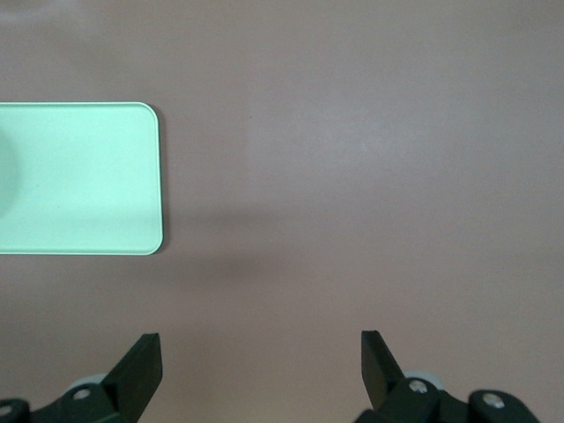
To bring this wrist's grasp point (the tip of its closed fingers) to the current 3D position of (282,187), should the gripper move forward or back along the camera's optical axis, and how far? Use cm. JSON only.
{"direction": "forward", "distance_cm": 43.1}

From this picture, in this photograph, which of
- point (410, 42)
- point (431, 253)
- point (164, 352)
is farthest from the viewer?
point (164, 352)

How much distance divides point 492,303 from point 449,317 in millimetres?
79

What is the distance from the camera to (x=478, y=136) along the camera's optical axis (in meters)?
0.57

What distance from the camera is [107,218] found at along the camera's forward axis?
1.995 ft

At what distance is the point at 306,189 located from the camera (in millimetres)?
594

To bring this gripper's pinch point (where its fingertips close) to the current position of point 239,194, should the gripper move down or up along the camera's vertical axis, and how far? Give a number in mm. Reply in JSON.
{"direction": "up", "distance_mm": 92}

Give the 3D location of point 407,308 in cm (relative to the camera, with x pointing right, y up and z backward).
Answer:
(22.4, -17.4, -61.6)

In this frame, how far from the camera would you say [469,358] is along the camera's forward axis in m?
0.62

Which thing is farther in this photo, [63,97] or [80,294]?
[80,294]

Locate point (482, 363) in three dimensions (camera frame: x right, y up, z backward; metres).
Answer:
(0.367, -0.279, -0.626)

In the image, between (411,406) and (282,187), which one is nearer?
(411,406)

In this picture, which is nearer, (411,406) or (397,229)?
(411,406)

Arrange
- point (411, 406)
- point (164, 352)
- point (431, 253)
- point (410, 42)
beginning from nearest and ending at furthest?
point (411, 406) → point (410, 42) → point (431, 253) → point (164, 352)

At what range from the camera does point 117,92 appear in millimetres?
581

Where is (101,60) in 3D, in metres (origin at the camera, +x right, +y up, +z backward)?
(-0.310, 0.260, -0.575)

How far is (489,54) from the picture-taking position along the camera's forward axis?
55.5cm

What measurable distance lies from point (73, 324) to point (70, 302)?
0.143 ft

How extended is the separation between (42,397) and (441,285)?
31.05 inches

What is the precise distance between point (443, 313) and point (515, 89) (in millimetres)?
403

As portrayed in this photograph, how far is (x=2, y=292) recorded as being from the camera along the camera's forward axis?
0.64 metres

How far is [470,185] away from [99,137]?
648 millimetres

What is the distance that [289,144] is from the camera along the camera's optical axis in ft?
1.92

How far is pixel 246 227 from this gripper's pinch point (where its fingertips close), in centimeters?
44.7

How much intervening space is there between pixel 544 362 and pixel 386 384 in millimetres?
709

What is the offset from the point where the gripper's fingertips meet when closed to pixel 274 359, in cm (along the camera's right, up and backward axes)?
(-0.7, -21.4, -47.3)

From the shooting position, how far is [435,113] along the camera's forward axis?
0.57 m
